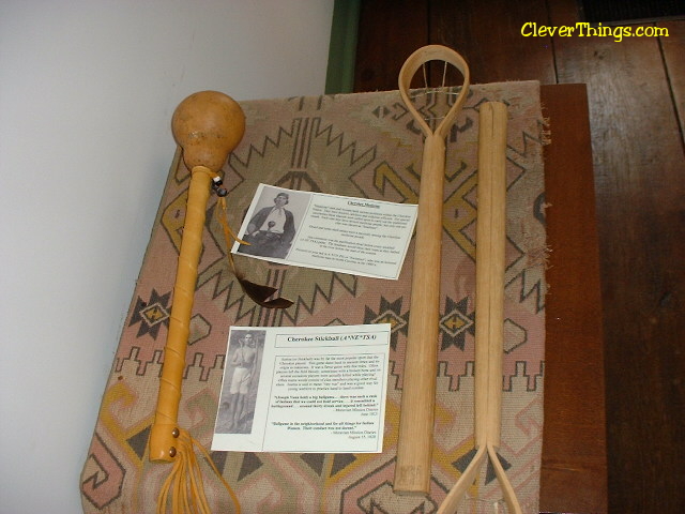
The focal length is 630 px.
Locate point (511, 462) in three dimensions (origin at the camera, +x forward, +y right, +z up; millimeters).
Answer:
(724, 193, -234)

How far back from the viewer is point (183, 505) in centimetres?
76

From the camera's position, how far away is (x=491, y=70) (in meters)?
1.70

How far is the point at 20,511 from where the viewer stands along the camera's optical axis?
73cm

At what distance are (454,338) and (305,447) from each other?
230 millimetres

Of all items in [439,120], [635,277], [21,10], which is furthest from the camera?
[635,277]

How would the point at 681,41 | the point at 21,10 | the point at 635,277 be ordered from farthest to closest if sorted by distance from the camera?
1. the point at 681,41
2. the point at 635,277
3. the point at 21,10

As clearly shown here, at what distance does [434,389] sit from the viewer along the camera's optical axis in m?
0.76

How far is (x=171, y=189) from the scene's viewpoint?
3.38 feet

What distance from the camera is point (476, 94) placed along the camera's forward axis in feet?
3.34

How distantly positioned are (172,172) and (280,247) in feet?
0.85

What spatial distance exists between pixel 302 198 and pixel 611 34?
3.91 ft

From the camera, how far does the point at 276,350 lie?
33.2 inches

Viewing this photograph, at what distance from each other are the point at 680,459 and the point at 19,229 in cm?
110

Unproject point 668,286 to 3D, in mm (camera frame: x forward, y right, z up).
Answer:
(1275, 656, -59)

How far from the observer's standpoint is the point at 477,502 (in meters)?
0.71

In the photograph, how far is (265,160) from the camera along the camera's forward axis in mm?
1031

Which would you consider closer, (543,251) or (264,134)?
(543,251)

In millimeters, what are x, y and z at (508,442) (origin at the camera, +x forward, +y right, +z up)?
(735, 193, -216)

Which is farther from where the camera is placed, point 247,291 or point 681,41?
point 681,41

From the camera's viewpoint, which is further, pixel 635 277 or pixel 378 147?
pixel 635 277

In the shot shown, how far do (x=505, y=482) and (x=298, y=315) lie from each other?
34 centimetres

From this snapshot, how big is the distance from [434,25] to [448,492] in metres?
1.50
